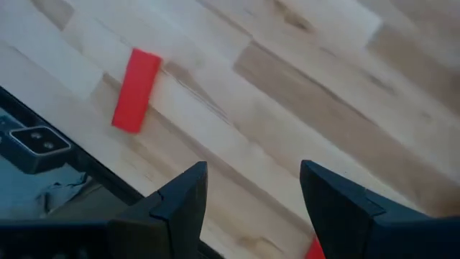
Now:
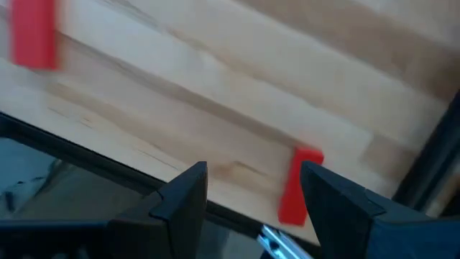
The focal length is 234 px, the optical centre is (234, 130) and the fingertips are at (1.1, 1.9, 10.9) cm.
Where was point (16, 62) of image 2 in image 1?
[113, 123]
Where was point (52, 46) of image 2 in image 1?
[145, 118]
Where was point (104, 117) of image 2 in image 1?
[165, 176]
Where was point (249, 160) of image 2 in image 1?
[272, 238]
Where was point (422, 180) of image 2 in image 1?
out of view
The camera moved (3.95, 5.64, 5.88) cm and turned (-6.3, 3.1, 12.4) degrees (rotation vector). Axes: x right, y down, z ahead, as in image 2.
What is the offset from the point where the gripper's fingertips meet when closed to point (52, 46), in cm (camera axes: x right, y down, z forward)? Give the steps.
Match in image 1: (145, 118)
Lens distortion: small
With the camera's turn undone = (145, 118) rotated by (6.3, -3.1, -12.4) degrees = (126, 113)
Shift in x = 126 − 52 = 74 px
Pixels from centre = 126 − 234 = -108 px
Depth = (focal length × move right − pixels from centre × move ahead) ÷ shift = (234 × 3.95 − (-108) × 5.88) ÷ 74 = (924.3 − (-635.04)) ÷ 74 = 1559.34 ÷ 74 = 21.1 cm
Right of the camera ≈ -16.7 cm
Down from the camera ≈ -7.6 cm
Offset = (right, down, depth) − fingertips = (-16.7, -7.6, 21.1) − (1.1, 1.9, 10.9) = (-17.8, -9.5, 10.2) cm
Between the fingers? no
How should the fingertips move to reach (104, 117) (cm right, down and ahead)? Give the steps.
Match in image 1: (165, 176)
Lens distortion: small
With the camera's turn undone = (165, 176) rotated by (6.3, -3.1, -12.4) degrees = (161, 165)
Shift in x = 161 − 104 = 57 px
Pixels from centre = 161 − 234 = -73 px
Depth = (focal length × move right − pixels from centre × move ahead) ÷ shift = (234 × 3.95 − (-73) × 5.88) ÷ 57 = (924.3 − (-429.24)) ÷ 57 = 1353.54 ÷ 57 = 23.7 cm
Right of the camera = (x − centre x) × depth ÷ focal length = (104 − 234) × 23.7 ÷ 234 = -13.2 cm
Down from the camera = (y − centre y) × depth ÷ focal length = (117 − 130) × 23.7 ÷ 234 = -1.3 cm
Offset = (right, down, depth) − fingertips = (-13.2, -1.3, 23.7) − (1.1, 1.9, 10.9) = (-14.3, -3.2, 12.8) cm
Between the fingers? no
